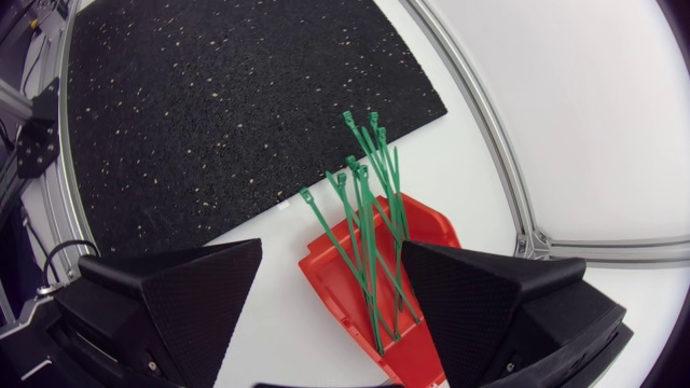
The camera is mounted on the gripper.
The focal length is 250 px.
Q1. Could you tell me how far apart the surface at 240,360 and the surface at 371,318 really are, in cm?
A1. 19.8 cm

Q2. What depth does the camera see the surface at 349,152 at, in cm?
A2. 32.5 cm

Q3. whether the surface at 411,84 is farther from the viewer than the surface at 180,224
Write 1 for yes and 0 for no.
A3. 1

